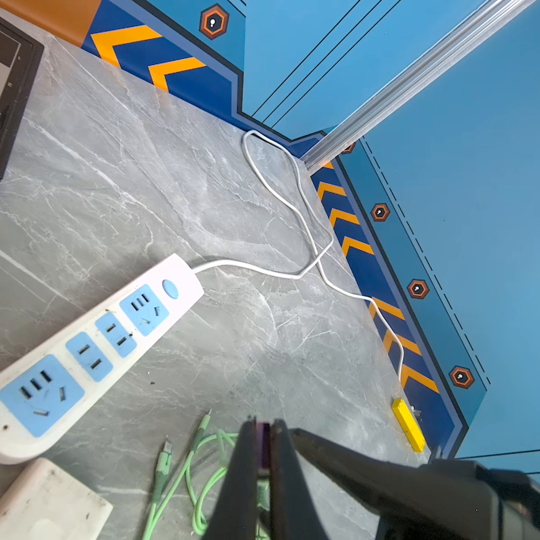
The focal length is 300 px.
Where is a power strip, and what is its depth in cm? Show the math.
Position in the image: (82, 361)
Endpoints: (51, 337), (98, 399)
Size in pixels = √((98 - 51)² + (399 - 337)²) = 78 px
True size ≈ 4.9 cm
Depth = focal length × true size / size in pixels = 300 × 4.9 / 78 = 18.8 cm
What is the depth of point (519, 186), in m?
0.615
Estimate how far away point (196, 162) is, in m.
0.453
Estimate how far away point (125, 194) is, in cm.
33.1
